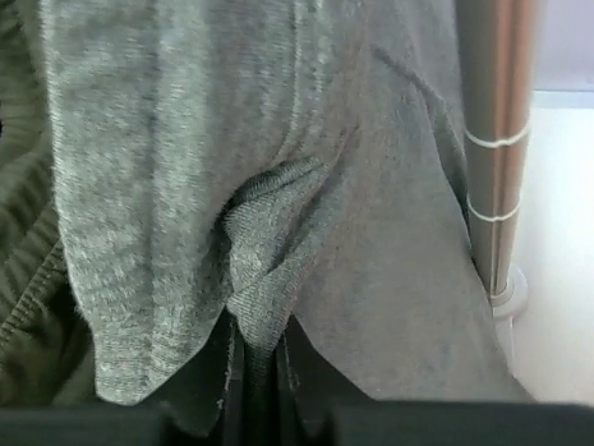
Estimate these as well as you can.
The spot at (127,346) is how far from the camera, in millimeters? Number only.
113
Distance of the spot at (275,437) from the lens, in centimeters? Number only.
9.1
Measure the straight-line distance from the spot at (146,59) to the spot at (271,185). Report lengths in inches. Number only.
1.4
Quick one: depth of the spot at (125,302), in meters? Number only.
0.110
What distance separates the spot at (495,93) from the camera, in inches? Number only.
5.7
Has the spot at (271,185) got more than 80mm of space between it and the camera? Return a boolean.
True
